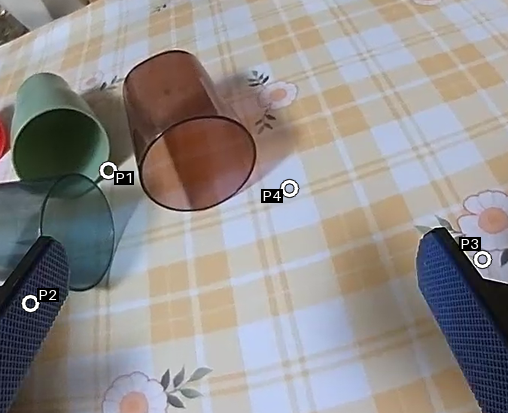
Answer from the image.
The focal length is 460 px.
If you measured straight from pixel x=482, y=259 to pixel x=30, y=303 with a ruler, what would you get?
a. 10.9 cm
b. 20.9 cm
b
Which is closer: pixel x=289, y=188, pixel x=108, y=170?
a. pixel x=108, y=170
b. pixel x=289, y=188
b
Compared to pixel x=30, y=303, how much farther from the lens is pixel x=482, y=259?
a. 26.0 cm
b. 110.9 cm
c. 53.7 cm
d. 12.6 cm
d
